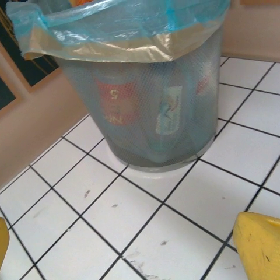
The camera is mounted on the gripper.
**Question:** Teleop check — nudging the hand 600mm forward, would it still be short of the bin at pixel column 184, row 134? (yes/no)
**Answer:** No

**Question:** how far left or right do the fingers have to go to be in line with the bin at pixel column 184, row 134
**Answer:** 10.3cm to the right

